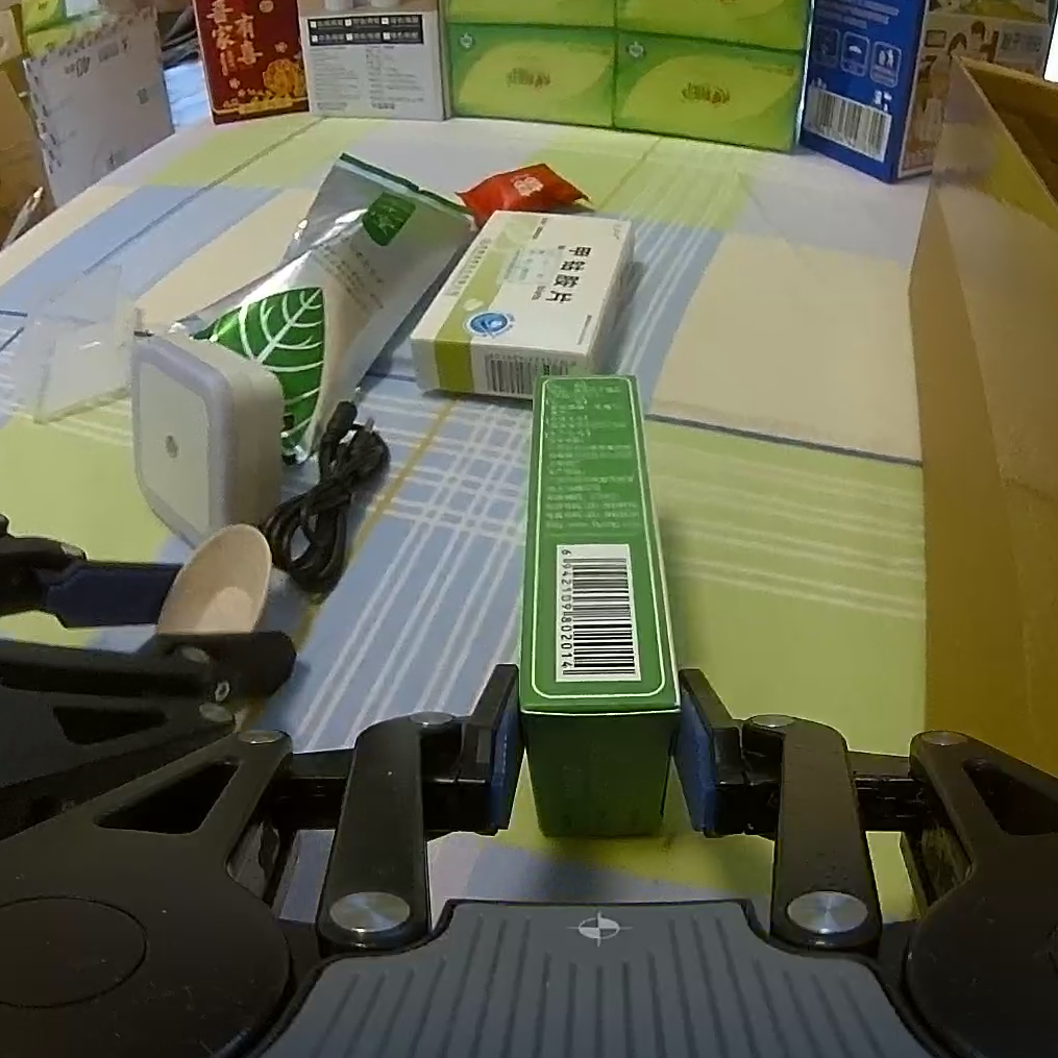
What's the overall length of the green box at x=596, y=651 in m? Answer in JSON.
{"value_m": 0.111}
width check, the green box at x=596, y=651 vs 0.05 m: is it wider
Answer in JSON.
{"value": false}
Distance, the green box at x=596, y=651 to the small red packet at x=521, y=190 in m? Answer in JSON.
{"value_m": 0.347}
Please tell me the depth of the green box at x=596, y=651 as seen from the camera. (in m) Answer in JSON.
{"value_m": 0.131}
